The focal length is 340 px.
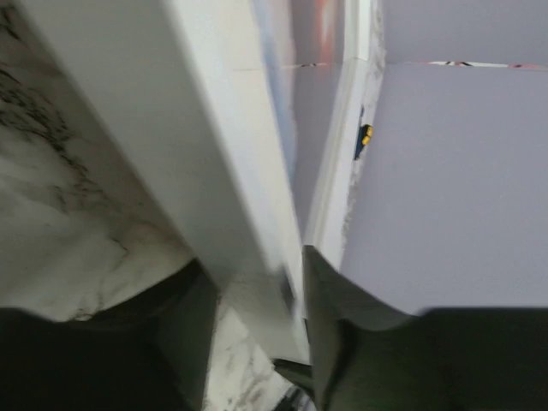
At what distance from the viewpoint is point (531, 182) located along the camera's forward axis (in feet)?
2.378

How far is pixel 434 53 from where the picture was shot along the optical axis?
776 mm

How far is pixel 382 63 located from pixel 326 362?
0.833 meters

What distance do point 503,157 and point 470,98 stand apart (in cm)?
15.7

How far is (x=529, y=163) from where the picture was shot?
0.729 m

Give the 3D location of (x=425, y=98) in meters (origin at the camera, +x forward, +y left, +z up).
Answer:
(0.819, -0.364, 0.275)

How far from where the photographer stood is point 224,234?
107 mm

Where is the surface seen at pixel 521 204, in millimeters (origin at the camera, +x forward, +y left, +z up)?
(728, -535, 12)

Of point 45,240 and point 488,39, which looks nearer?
point 45,240

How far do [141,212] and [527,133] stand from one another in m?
0.859

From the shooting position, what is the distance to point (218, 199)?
0.094 m

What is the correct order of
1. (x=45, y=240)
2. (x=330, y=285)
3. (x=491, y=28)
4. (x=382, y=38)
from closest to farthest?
(x=330, y=285) < (x=45, y=240) < (x=491, y=28) < (x=382, y=38)

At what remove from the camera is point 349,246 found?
84.3 centimetres

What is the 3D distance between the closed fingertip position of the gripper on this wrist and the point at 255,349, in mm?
263

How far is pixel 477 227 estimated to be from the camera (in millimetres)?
754

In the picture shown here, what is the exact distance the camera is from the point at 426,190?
798 millimetres

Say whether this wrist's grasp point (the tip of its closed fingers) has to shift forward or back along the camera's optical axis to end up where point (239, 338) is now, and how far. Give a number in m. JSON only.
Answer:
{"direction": "forward", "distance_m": 0.174}

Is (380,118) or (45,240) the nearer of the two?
(45,240)

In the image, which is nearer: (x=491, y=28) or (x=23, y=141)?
(x=23, y=141)

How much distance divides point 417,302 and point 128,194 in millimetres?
776

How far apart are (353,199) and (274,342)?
679 millimetres

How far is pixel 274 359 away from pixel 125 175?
0.425 ft

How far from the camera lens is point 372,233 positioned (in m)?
0.829

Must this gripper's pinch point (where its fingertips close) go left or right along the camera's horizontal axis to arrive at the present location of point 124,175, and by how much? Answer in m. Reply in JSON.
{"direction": "left", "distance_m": 0.063}

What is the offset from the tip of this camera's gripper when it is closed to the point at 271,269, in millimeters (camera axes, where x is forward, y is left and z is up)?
(-31, -5, -2)

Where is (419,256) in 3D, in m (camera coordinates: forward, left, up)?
(0.790, -0.338, -0.110)

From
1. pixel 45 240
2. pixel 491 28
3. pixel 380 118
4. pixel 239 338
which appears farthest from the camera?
pixel 380 118
